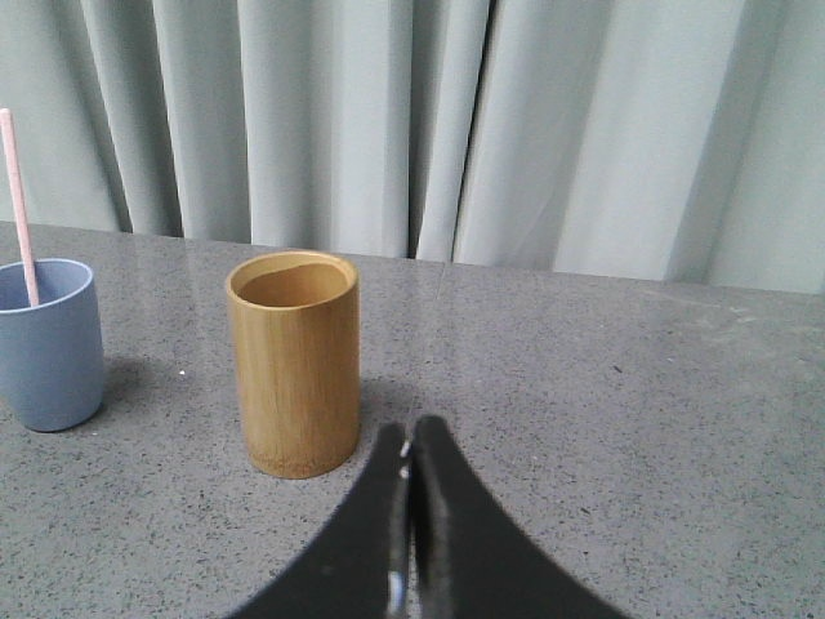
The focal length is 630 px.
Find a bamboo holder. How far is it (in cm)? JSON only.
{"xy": [294, 365], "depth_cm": 37.0}
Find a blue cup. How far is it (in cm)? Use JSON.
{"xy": [50, 343], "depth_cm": 40.8}
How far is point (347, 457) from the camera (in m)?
0.431
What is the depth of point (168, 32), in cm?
66.4
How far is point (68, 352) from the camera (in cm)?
42.1
